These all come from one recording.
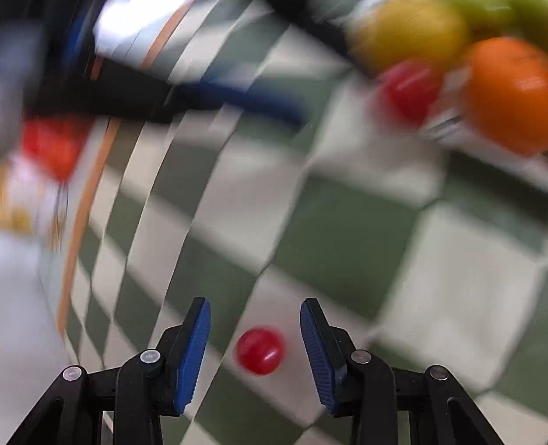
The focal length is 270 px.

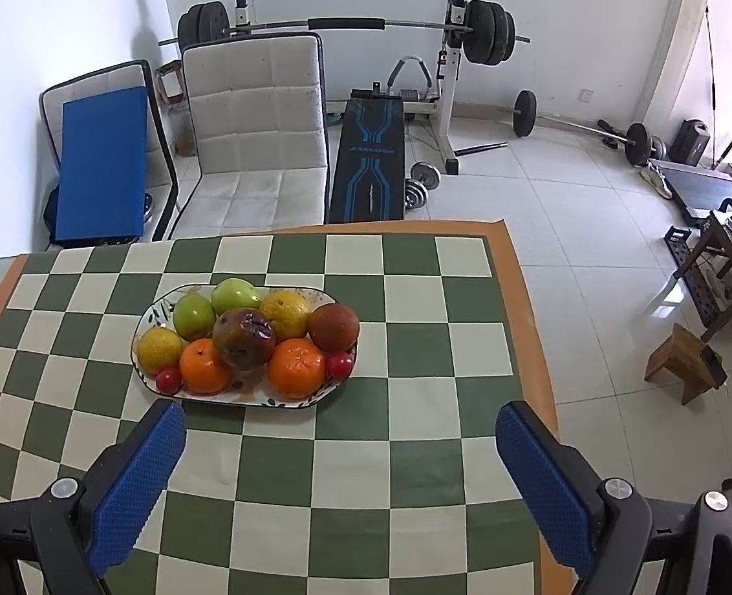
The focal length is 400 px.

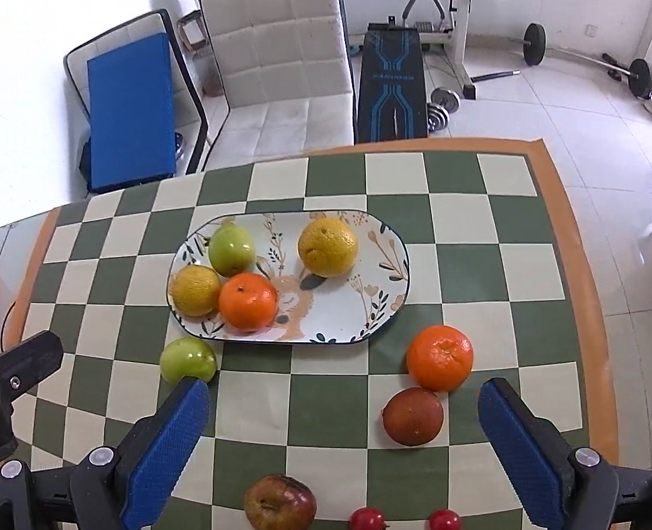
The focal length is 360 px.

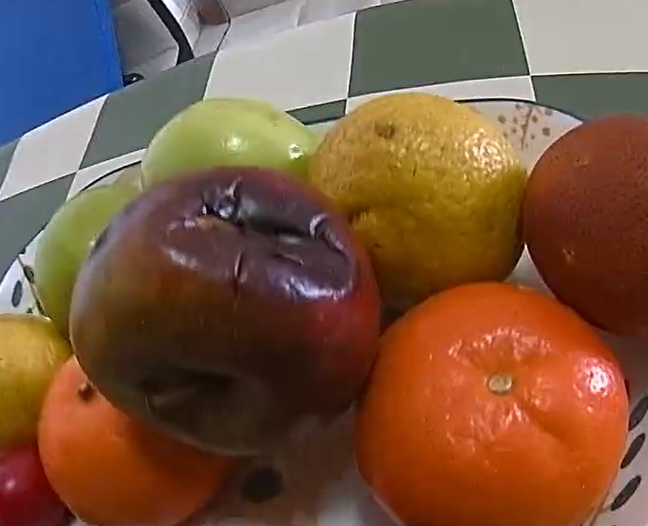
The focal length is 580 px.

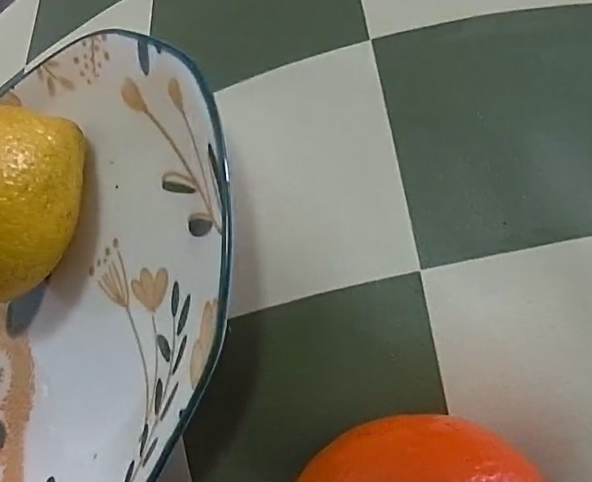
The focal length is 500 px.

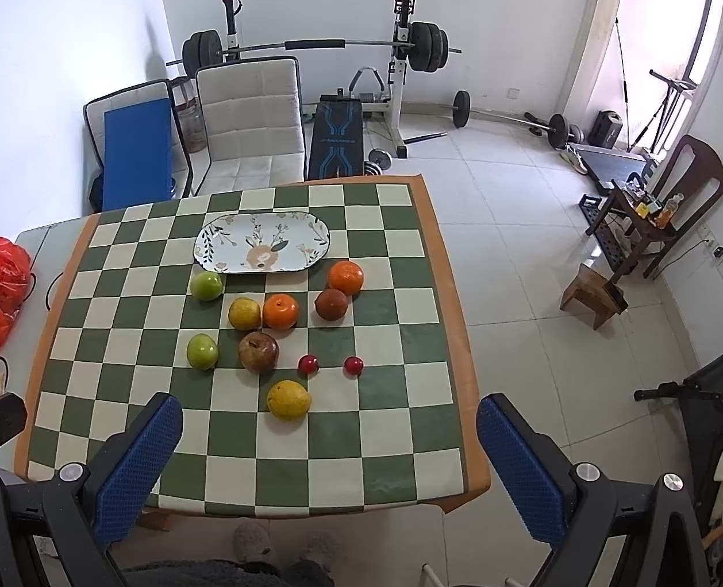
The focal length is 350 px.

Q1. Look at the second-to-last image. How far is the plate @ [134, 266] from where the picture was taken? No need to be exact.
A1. approximately 152 mm

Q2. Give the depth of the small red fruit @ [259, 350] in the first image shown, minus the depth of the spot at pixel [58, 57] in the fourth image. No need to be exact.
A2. -664 mm

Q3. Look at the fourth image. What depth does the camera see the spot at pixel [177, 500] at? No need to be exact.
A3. approximately 143 mm

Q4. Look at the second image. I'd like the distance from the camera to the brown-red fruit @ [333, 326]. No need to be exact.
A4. approximately 422 mm

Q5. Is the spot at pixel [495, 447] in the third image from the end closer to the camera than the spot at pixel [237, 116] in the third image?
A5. yes

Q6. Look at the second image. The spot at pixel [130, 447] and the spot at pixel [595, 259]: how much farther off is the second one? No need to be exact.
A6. approximately 1510 mm

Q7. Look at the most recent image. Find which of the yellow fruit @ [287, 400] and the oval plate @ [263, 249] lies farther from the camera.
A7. the oval plate

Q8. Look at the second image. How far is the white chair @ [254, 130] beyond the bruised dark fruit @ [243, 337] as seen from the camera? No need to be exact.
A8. approximately 691 mm

